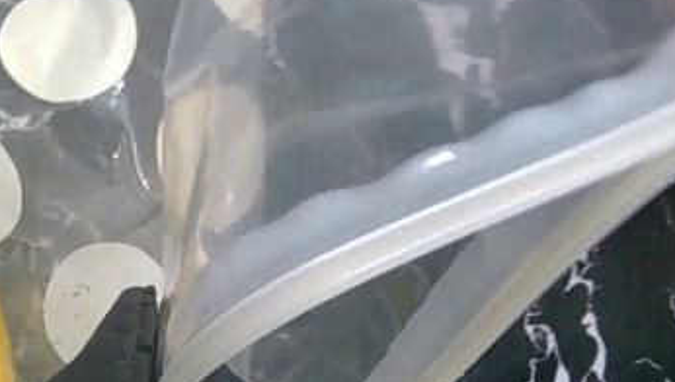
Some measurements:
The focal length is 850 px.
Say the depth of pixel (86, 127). Close to 0.244 metres.
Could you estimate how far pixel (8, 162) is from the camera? Close to 0.226 metres.
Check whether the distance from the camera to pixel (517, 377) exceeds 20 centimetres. Yes.
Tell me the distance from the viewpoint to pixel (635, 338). That's 0.365 metres.
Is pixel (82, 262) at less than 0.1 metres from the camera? No.
